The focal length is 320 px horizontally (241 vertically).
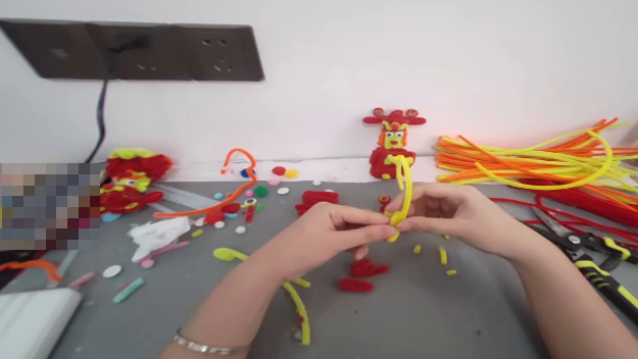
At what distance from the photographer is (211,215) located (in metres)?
0.433

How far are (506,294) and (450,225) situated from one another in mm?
124

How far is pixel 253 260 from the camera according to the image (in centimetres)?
28.2

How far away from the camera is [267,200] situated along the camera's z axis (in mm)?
452

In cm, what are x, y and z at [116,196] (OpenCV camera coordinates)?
(-24.1, 2.3, 45.2)

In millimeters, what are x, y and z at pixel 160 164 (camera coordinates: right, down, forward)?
(-216, -32, 497)

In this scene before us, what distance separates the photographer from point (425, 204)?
326 mm

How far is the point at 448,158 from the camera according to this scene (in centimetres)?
45.3

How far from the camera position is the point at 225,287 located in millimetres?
275

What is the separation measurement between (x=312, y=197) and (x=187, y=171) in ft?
0.763

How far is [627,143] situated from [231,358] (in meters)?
0.636

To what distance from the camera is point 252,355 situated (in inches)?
12.32

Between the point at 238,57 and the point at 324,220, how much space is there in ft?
0.876

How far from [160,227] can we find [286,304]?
0.180 meters

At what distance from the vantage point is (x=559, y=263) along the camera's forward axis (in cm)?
23.7

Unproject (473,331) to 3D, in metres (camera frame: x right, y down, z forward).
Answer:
(0.140, 0.180, 0.291)

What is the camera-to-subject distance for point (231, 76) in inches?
15.68
